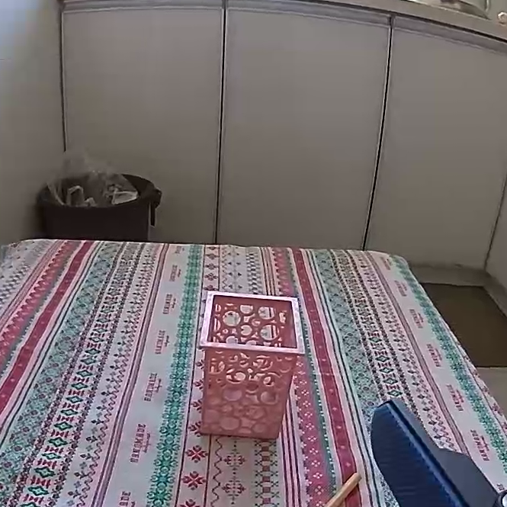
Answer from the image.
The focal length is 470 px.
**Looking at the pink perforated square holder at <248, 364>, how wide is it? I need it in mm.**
72 mm

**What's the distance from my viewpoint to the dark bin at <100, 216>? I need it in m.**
0.949 m

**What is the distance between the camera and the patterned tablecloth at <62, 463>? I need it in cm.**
34.7 cm

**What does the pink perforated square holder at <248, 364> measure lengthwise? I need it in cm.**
12.2 cm

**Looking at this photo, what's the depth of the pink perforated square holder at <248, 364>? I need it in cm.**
34.1 cm

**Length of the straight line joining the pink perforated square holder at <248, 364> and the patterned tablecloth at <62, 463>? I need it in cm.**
16.9 cm

